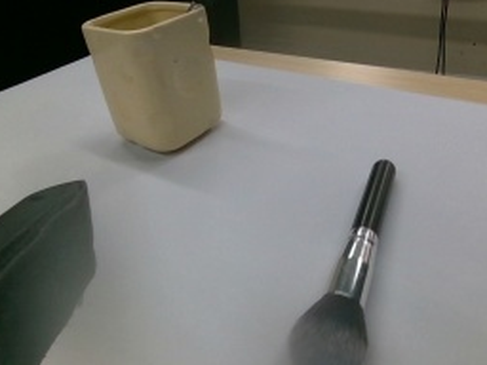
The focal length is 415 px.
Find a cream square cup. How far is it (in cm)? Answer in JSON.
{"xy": [154, 75], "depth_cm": 31.5}
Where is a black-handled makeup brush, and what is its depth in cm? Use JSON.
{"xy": [352, 263], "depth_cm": 21.3}
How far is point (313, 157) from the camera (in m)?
0.330
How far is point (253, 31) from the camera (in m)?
1.748
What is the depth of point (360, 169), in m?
0.307
